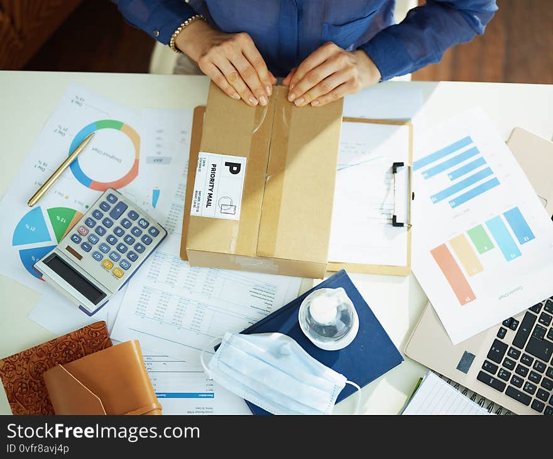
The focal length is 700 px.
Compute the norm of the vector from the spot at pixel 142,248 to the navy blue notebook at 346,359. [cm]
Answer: 31.4 centimetres
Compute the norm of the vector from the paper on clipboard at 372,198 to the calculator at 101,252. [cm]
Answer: 37.8 centimetres
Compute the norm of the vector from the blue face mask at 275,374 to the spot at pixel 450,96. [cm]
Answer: 46.8 centimetres
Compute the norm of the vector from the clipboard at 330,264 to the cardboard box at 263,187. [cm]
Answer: 15.7 centimetres
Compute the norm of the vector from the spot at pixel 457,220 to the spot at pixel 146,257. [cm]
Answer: 43.3 centimetres
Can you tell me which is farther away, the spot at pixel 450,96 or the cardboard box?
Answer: the spot at pixel 450,96
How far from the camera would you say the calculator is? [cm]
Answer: 95.3 centimetres
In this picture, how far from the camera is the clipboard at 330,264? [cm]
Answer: 95.7 centimetres
